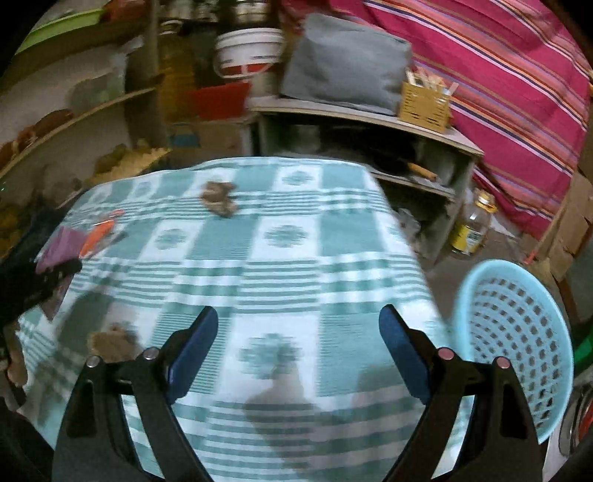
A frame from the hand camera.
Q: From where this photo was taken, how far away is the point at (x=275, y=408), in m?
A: 0.139 metres
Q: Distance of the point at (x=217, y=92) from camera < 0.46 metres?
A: no
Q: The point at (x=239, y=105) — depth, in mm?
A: 698 millimetres
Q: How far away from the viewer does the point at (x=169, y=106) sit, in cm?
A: 66.3 centimetres
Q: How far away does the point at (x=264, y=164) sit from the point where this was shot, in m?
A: 0.421 metres
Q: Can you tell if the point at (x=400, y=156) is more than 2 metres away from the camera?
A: no
